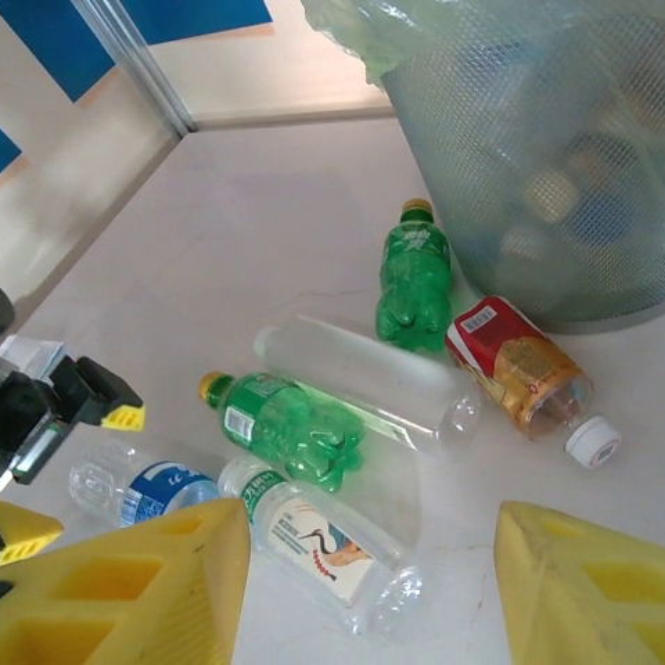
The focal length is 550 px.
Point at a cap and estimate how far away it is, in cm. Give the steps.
Location: (596, 439)
Edges: (577, 459), (610, 426)
Span in pixels = √((610 − 577)² + (459 − 426)²) = 47 px
True span ≈ 2.8 cm
Distance = focal length × true span ÷ span in pixels = 550 × 2.8 ÷ 47 = 32.8 cm
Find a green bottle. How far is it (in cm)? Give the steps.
Location: (306, 435)
Edges: (263, 460), (298, 387)
Span in pixels = √((298 − 263)² + (460 − 387)²) = 81 px
True span ≈ 5.9 cm
Distance = focal length × true span ÷ span in pixels = 550 × 5.9 ÷ 81 = 40.1 cm
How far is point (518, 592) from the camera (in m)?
0.081
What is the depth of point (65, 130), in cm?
77.7
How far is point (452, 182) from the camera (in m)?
0.351
